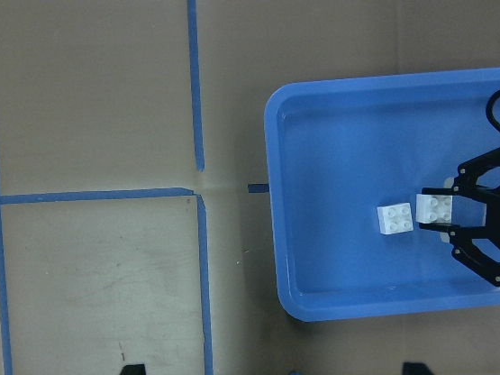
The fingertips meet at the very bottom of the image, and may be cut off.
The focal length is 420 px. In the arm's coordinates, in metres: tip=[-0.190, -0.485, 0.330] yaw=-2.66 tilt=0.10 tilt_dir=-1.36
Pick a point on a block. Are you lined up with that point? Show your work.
Block: at (395, 216)
Going straight down, the gripper lands at: (249, 262)
Error right in the picture ≈ 0.166 m
Error up in the picture ≈ 0.051 m
Picture right, in the arm's axes = (cos(yaw), sin(yaw)) = (cos(-2.66), sin(-2.66)) = (-0.886, -0.463)
Picture up, in the arm's axes = (-sin(yaw), cos(yaw)) = (0.463, -0.886)
Move = error right * picture right + error up * picture up = 0.166 * (-0.886, -0.463) + 0.051 * (0.463, -0.886) = (-0.123, -0.122) m
Target = tip + move = (-0.190, -0.485) + (-0.123, -0.122) = (-0.313, -0.607) m
Distance to move = sqrt((-0.123)^2 + (-0.122)^2) = 0.173 m
Lined up (within 0.02 m)? 0.173 >= 0.02, so no
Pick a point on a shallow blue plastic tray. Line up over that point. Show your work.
Shallow blue plastic tray: at (356, 144)
Going straight down, the gripper lands at: (249, 262)
Error right in the picture ≈ 0.129 m
Error up in the picture ≈ 0.137 m
Picture right, in the arm's axes = (cos(yaw), sin(yaw)) = (cos(-2.66), sin(-2.66)) = (-0.886, -0.463)
Picture up, in the arm's axes = (-sin(yaw), cos(yaw)) = (0.463, -0.886)
Move = error right * picture right + error up * picture up = 0.129 * (-0.886, -0.463) + 0.137 * (0.463, -0.886) = (-0.051, -0.181) m
Target = tip + move = (-0.190, -0.485) + (-0.051, -0.181) = (-0.241, -0.666) m
Distance to move = sqrt((-0.051)^2 + (-0.181)^2) = 0.188 m
Already lined up (within 0.02 m)? 0.188 >= 0.02, so no
